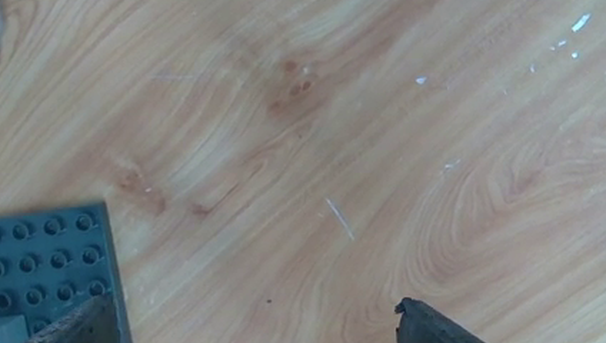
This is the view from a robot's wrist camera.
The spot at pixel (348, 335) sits 29 cm from the camera.
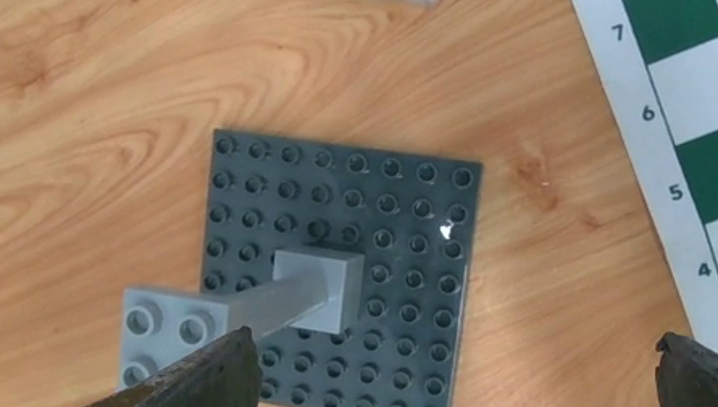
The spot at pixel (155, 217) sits 36 cm from the camera.
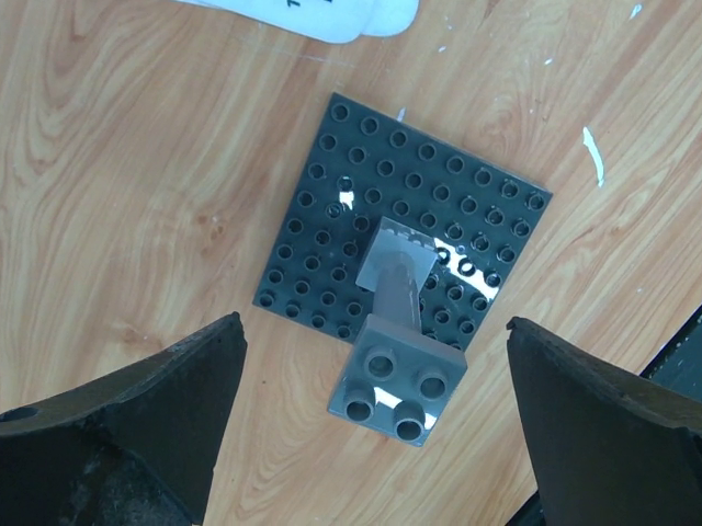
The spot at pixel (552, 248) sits 27 cm from the camera.
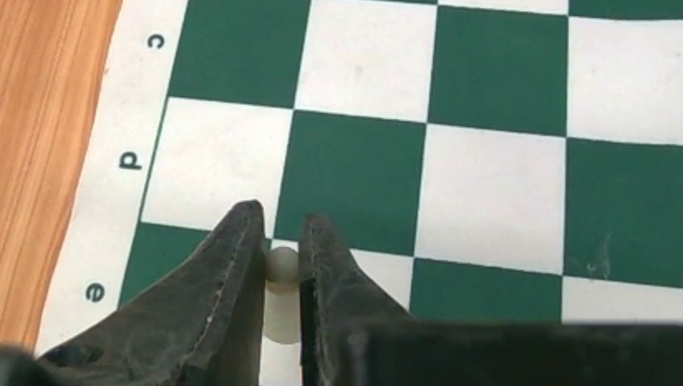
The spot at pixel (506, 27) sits 20 cm from the camera.
